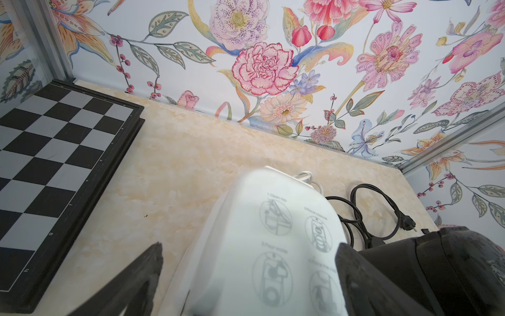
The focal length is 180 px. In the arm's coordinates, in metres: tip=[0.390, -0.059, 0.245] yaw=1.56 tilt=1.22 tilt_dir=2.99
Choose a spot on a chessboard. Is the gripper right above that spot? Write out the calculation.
Chessboard: at (67, 134)
Spot straight below the gripper: (250, 254)
Error right in the picture ≈ -0.240 m
Error up in the picture ≈ 0.185 m
Picture right, in the arm's axes = (cos(yaw), sin(yaw)) = (cos(1.56), sin(1.56)) = (0.011, 1.000)
Picture up, in the arm's axes = (-sin(yaw), cos(yaw)) = (-1.000, 0.011)
Move = error right × picture right + error up × picture up = -0.240 × (0.011, 1.000) + 0.185 × (-1.000, 0.011) = (-0.188, -0.238) m
Target = tip + move = (0.390, -0.059) + (-0.188, -0.238) = (0.202, -0.297) m
Distance to move = √((-0.188)² + (-0.238)²) = 0.303 m
Lined up (within 0.02 m)? 0.303 ≥ 0.02, so no
